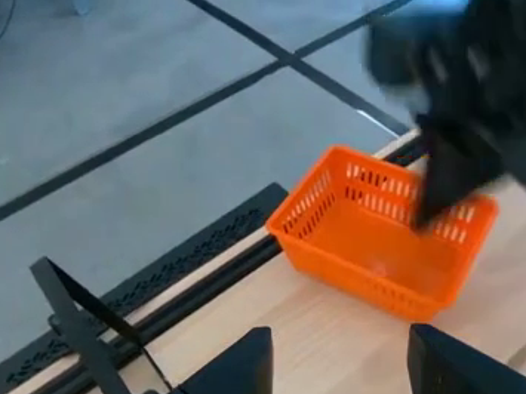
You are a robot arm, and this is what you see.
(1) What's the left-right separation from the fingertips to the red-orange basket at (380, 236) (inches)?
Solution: 2.6 in to the right
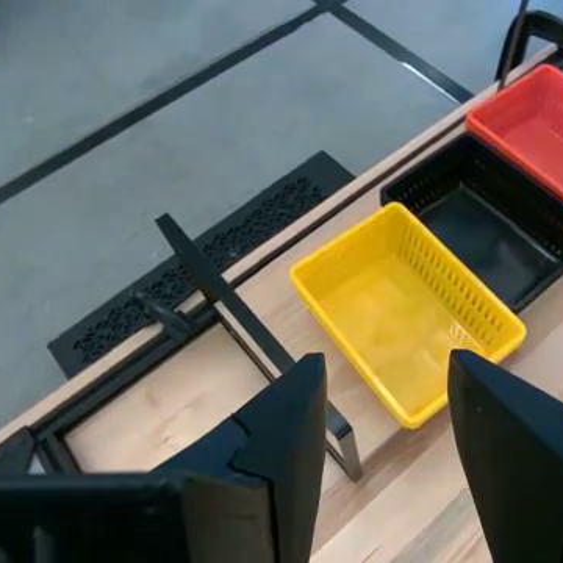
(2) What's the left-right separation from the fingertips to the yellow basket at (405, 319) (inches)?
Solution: 1.9 in to the right
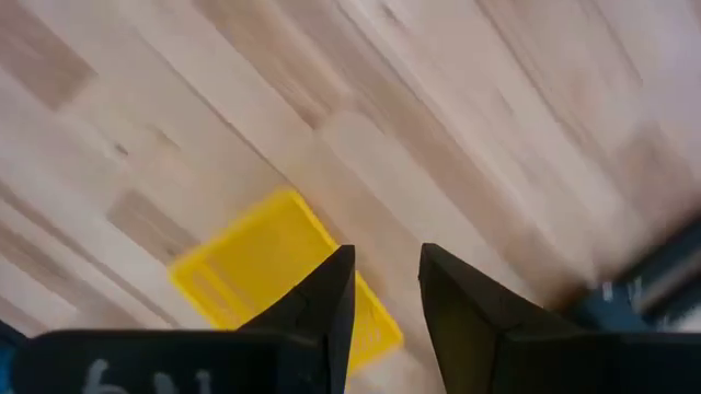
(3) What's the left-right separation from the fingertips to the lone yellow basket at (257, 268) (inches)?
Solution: 3.9 in to the left
